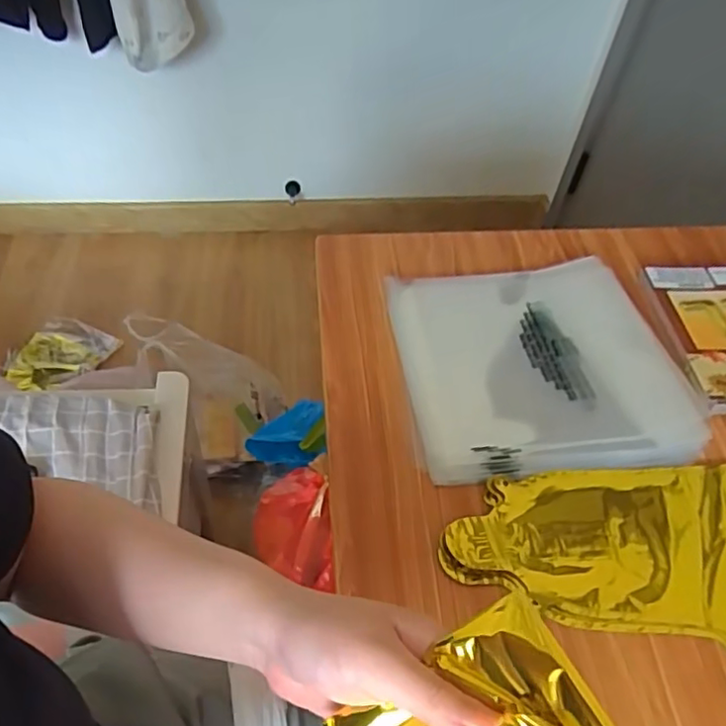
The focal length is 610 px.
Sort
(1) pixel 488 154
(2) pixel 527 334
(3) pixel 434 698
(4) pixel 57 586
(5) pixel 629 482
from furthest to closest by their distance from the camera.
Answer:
(1) pixel 488 154 > (2) pixel 527 334 > (5) pixel 629 482 > (4) pixel 57 586 > (3) pixel 434 698

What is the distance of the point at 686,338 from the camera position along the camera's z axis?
0.570m

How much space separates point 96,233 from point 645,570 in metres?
1.757

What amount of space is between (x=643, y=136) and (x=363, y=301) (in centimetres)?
127.0

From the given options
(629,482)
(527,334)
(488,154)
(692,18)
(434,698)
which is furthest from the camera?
(488,154)

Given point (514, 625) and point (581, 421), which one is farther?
point (581, 421)

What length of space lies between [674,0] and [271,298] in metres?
1.054

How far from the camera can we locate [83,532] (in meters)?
0.364

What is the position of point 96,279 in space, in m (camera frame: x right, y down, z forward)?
(-0.795, -0.225, 1.793)

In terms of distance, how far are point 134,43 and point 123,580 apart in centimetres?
130.2

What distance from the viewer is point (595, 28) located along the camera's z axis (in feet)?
4.951

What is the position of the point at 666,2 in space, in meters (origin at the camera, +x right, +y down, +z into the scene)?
(0.575, -0.675, 1.450)

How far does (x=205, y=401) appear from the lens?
130.2 cm

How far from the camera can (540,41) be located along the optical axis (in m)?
1.509

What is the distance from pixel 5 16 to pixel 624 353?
1380 mm

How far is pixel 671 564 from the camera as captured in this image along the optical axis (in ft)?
1.394

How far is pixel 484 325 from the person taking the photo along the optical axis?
1.855ft

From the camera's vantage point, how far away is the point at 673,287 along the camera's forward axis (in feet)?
1.997

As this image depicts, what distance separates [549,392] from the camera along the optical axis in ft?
1.720

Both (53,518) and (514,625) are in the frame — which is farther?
(53,518)

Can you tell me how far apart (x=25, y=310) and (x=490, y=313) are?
66.20 inches

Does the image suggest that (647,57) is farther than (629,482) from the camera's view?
Yes

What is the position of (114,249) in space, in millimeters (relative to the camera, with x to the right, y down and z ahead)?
(-740, -308, 1807)
